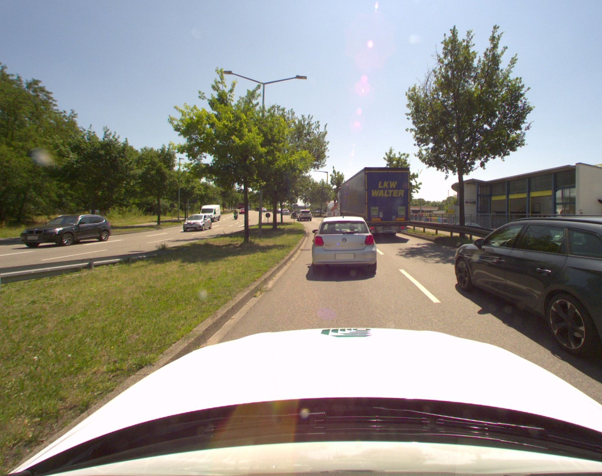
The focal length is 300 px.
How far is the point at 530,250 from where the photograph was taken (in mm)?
3711

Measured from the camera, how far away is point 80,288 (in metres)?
6.81

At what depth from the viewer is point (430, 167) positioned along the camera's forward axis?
15.8 m

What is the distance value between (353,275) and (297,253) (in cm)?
490

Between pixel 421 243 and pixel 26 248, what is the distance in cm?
2048

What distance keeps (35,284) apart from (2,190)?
30.8 metres

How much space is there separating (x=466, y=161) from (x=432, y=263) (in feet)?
22.9

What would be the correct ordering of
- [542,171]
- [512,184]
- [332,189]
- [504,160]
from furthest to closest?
1. [332,189]
2. [512,184]
3. [542,171]
4. [504,160]

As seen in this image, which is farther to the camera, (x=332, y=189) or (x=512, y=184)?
(x=332, y=189)

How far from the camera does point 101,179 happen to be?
2571 centimetres

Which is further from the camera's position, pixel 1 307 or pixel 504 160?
pixel 504 160

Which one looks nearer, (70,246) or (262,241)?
(262,241)

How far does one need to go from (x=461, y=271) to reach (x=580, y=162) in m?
25.7

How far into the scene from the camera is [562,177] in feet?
76.7

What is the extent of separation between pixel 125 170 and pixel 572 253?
98.5ft

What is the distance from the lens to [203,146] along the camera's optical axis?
527 inches

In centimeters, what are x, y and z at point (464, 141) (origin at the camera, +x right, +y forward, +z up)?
(829, 1406, 480)

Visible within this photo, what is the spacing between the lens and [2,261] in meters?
12.9

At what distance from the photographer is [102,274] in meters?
8.17

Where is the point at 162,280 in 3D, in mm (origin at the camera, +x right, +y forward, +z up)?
(-2911, 7169, -890)

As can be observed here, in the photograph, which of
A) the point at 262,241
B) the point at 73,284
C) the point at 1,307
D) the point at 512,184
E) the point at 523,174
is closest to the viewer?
the point at 1,307

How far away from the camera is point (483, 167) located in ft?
43.7

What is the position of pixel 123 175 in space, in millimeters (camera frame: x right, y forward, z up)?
(-14587, 27465, 5250)
